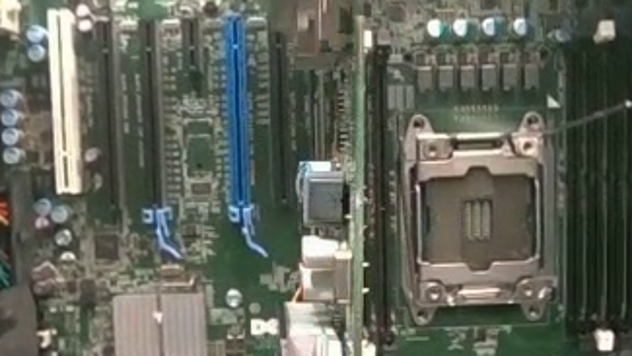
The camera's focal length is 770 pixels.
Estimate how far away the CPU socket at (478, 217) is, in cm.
37.8
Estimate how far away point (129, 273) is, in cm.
37.8
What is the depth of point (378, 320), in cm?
37.6
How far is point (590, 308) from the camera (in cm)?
37.8
